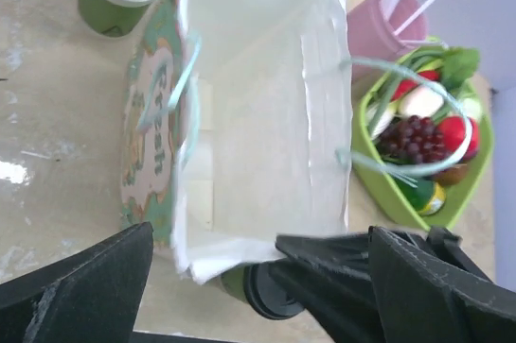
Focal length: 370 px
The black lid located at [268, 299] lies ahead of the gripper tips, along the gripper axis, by 74 mm.
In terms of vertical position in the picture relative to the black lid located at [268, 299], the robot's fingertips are further up.
